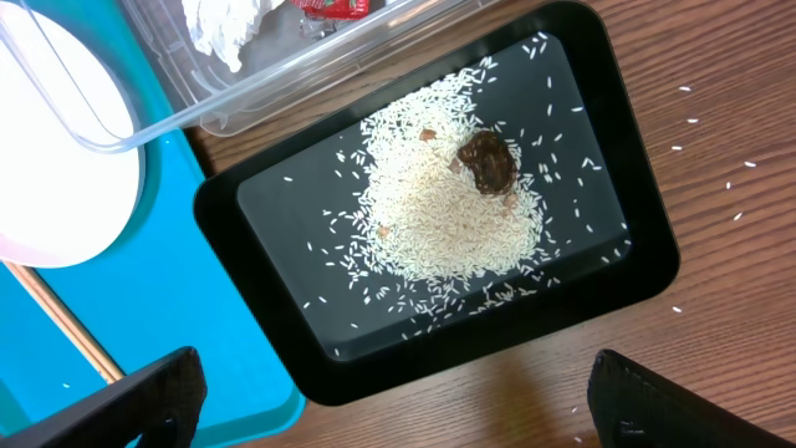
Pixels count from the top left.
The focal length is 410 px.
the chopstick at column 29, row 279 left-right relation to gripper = left
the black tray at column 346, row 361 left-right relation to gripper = left
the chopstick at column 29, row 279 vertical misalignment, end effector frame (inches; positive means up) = -4.3
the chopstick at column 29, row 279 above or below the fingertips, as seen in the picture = above
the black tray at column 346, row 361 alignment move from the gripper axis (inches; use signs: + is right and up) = [-1.6, -6.7]
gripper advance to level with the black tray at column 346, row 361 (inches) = 7.1
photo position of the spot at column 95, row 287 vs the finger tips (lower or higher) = higher
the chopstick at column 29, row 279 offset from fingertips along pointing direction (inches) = 8.2
